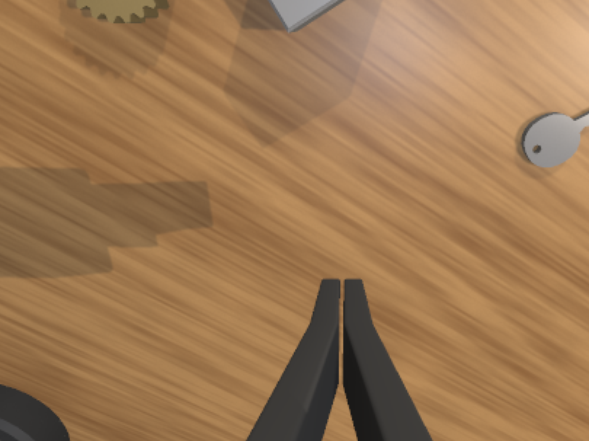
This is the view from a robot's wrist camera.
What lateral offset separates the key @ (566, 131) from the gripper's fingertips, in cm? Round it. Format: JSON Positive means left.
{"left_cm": -10}
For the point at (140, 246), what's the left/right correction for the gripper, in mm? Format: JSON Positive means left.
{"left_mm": 105}
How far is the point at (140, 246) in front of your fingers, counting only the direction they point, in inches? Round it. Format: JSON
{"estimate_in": 3}
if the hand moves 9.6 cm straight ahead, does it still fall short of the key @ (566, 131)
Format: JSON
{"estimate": false}
